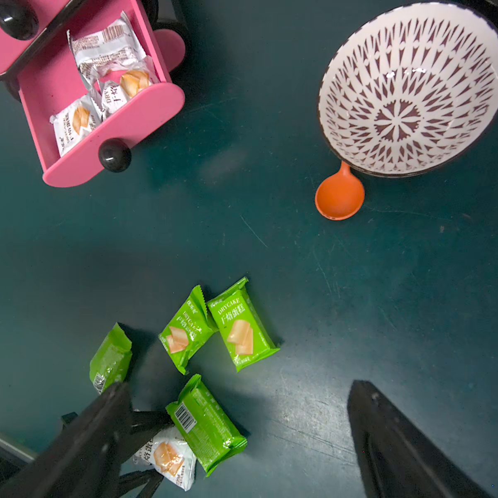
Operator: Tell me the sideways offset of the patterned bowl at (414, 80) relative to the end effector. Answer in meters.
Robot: Right: 0.146 m.
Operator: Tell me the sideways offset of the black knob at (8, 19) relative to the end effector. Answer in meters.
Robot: Left: 0.188 m.
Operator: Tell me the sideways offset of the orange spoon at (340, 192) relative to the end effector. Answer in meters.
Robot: Right: 0.098 m.
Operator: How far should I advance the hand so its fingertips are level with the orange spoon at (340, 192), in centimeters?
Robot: Approx. 18.9 cm.
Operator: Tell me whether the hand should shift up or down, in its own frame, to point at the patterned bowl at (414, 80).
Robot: Up.
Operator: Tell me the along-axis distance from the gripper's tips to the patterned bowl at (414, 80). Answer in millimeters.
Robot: Approx. 195 mm.
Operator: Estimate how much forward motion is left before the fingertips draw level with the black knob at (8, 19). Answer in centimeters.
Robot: Approx. 22.0 cm.
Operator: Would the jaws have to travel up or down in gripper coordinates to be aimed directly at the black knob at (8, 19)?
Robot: Up.
